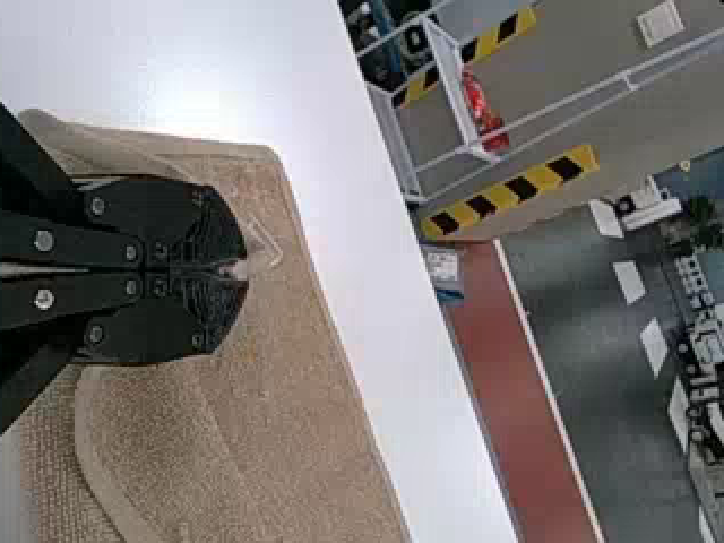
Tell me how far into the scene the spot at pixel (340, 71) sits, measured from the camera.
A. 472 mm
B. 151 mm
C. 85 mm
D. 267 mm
A.
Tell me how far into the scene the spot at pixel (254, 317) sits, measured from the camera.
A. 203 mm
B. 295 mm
B.
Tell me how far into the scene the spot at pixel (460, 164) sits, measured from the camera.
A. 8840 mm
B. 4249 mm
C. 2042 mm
C.
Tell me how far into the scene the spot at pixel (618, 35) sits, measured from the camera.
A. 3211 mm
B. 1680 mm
B.
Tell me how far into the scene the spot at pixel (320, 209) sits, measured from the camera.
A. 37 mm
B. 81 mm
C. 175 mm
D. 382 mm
D.
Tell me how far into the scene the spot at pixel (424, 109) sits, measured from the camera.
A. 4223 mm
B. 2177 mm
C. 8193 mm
B.
